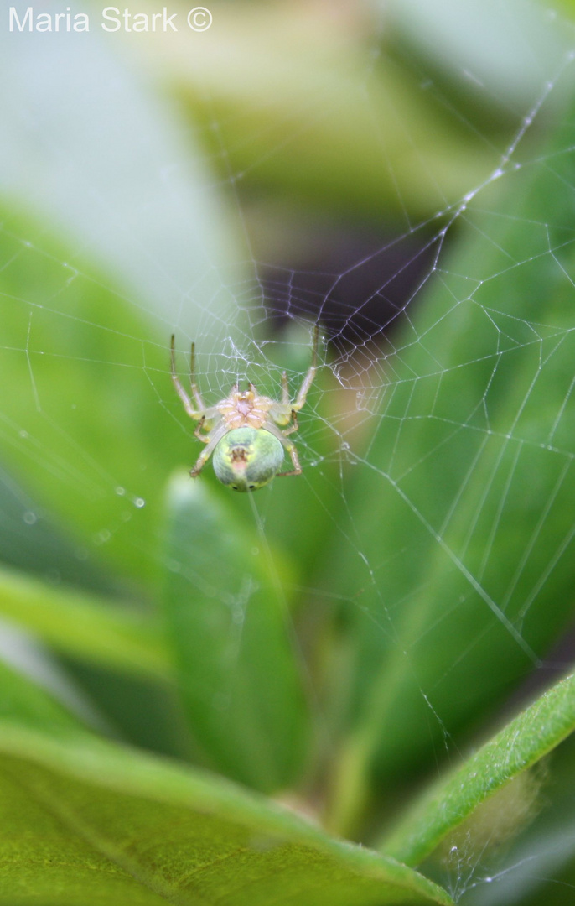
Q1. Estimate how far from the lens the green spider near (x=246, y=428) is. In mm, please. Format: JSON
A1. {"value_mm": 68}

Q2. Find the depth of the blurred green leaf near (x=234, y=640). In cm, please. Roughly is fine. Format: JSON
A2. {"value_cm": 5}

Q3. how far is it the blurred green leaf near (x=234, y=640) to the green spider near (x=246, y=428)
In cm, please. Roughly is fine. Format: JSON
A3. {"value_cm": 2}

